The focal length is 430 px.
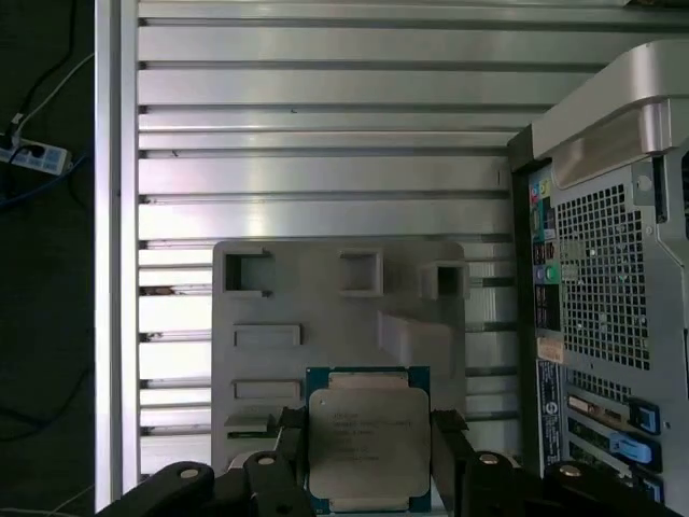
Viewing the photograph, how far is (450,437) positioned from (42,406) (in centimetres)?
135.5

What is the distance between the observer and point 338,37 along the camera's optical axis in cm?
38.4

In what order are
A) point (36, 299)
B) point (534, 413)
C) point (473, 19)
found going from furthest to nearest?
point (36, 299) → point (473, 19) → point (534, 413)

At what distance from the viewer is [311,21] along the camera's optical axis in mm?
383

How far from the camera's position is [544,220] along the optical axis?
1.137 feet

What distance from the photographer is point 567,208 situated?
315mm

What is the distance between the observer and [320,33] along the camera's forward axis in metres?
0.383

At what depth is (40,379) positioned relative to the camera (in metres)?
1.136

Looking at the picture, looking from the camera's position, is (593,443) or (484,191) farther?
(484,191)

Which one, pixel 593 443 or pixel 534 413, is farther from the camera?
pixel 534 413

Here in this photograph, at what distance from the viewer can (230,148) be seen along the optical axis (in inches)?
14.77

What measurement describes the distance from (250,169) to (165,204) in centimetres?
8.0

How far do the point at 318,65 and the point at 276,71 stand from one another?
0.038 m

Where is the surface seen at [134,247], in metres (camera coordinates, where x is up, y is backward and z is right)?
(0.014, -0.366, -0.182)

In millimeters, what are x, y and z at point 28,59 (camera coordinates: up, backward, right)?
(576, -1190, -893)

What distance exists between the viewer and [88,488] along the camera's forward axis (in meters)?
1.129

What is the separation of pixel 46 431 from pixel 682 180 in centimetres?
142.4

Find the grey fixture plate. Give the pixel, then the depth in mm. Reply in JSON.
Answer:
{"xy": [324, 312], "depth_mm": 367}
